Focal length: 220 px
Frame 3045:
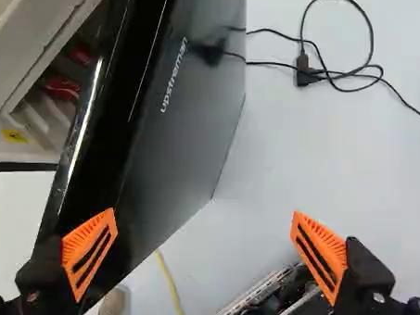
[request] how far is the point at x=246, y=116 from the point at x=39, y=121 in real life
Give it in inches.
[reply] 28.1 in
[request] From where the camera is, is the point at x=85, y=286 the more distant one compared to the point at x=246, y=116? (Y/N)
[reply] N
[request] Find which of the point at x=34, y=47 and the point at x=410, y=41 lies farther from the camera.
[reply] the point at x=410, y=41
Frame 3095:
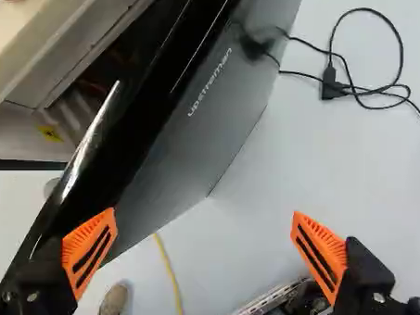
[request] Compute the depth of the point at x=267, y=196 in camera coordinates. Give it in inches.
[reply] 35.5 in
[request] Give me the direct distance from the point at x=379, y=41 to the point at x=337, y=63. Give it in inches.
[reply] 6.7 in
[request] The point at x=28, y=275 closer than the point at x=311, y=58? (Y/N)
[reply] Y
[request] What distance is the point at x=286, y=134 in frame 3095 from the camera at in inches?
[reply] 35.9 in
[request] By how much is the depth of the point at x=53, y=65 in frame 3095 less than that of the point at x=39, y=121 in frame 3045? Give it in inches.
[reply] 5.4 in
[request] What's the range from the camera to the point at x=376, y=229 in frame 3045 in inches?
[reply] 33.3 in
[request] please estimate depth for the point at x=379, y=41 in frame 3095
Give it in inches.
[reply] 34.7 in
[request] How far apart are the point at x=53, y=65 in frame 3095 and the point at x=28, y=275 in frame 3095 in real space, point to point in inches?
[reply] 10.9 in
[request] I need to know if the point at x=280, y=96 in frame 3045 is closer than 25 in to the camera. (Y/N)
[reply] N
